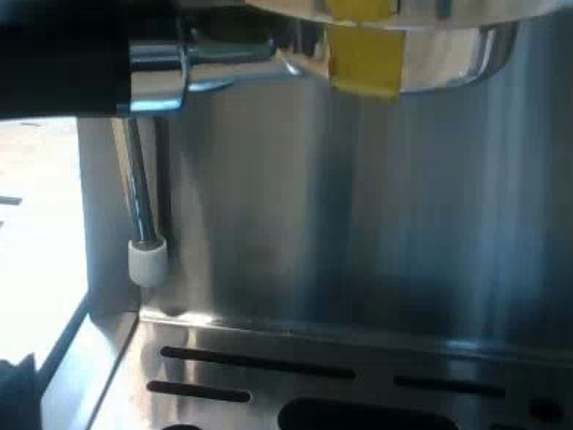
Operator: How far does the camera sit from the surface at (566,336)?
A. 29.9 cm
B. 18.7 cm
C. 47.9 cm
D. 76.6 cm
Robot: A
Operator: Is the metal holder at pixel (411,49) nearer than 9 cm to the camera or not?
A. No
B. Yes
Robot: A
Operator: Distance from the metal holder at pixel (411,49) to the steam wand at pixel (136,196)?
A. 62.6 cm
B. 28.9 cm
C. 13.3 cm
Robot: C
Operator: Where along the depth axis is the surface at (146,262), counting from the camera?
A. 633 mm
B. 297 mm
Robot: B
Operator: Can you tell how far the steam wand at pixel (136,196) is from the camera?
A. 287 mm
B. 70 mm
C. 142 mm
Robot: A
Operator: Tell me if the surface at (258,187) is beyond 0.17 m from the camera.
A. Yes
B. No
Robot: A
